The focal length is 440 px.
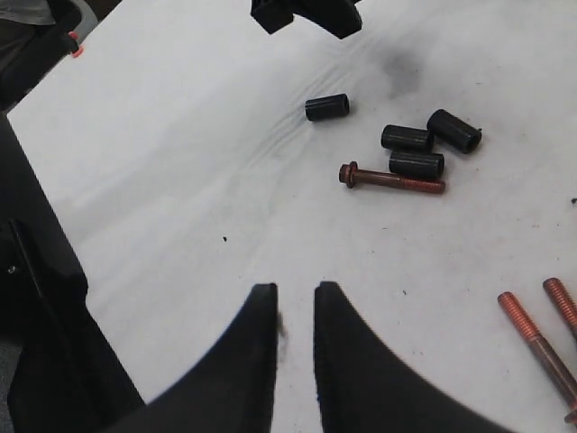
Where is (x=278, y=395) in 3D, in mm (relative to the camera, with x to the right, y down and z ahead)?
(-14, 125, 278)

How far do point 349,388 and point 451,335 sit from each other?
202 millimetres

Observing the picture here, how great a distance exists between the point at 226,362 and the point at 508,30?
0.35m

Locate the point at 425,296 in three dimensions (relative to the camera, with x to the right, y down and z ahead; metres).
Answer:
(0.077, 0.061, 0.271)

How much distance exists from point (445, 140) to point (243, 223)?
16.5 centimetres

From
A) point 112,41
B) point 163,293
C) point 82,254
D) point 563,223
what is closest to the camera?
point 563,223

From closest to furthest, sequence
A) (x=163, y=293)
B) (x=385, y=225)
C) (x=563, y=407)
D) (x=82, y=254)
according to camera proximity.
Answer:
(x=563, y=407)
(x=385, y=225)
(x=163, y=293)
(x=82, y=254)

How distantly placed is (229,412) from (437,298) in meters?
0.22

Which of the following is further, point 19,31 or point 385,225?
point 19,31

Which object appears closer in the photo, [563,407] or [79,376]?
[563,407]

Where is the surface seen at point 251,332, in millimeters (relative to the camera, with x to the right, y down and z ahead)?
(-11, 29, 95)

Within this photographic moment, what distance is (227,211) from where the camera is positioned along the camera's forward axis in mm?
366

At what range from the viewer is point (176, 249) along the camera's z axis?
369mm

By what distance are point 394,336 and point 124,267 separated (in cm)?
23.8

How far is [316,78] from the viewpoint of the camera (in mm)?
398

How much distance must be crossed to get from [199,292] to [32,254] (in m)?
0.21

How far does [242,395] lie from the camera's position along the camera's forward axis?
72mm

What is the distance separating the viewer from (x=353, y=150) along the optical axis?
345 mm

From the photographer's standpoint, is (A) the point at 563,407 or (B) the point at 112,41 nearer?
(A) the point at 563,407

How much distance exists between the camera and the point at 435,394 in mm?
74

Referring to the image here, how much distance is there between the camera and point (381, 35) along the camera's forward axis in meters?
0.39

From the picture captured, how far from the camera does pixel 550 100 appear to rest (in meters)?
0.30

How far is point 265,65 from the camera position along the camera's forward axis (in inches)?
17.13
